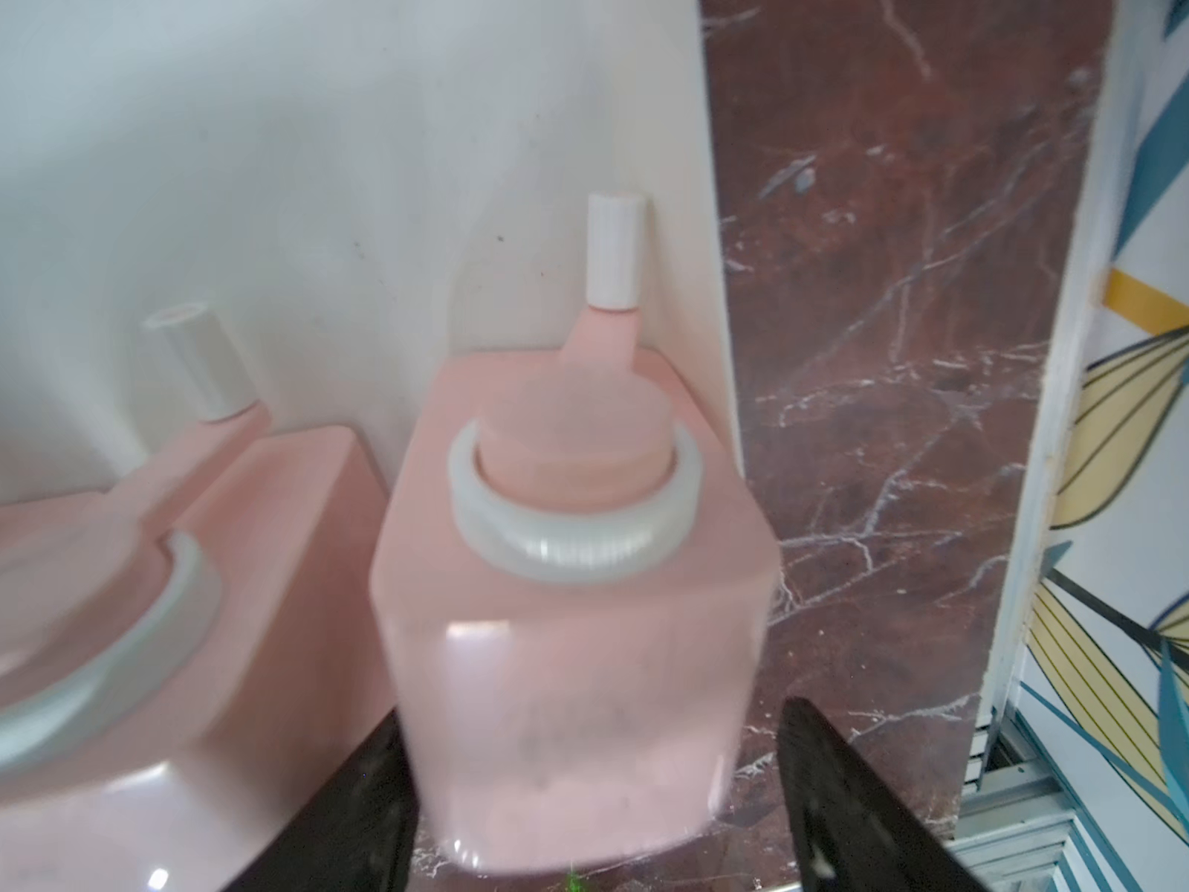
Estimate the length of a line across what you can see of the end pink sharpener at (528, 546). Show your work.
Actual span ≈ 5.2 cm
Edge pixels: (371, 583), (750, 495)
Span in the image = sqrt((750 - 371)^2 + (583 - 495)^2) = 389 px
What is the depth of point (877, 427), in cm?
15.1
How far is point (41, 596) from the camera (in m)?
0.067
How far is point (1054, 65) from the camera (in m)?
0.109
